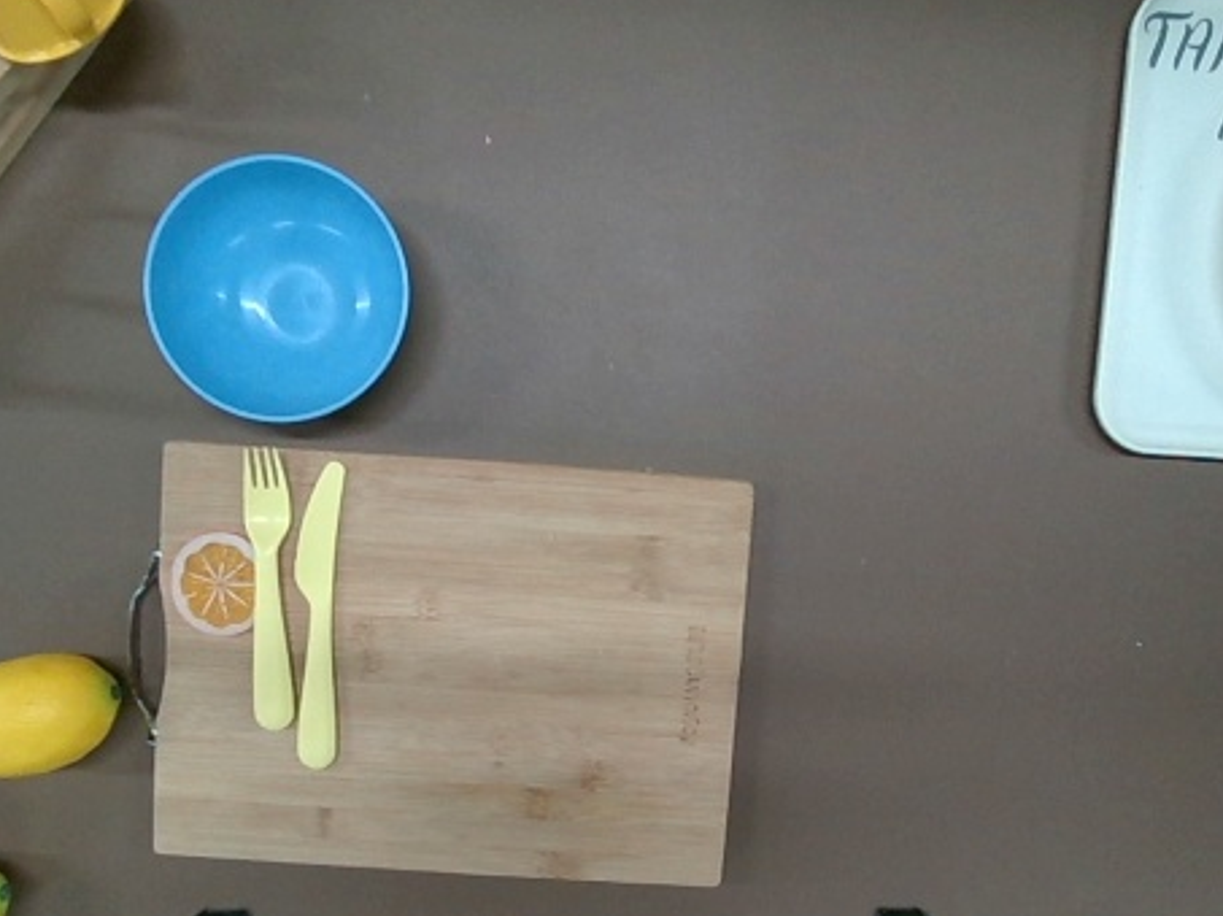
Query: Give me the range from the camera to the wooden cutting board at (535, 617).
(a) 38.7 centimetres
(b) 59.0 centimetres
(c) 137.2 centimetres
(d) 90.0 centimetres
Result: (b) 59.0 centimetres
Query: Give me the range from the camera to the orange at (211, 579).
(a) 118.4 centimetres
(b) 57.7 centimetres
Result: (b) 57.7 centimetres
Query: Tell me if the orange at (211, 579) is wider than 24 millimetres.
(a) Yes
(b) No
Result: (a) Yes
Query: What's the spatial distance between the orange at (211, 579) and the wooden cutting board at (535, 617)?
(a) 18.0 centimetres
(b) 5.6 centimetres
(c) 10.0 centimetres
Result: (a) 18.0 centimetres
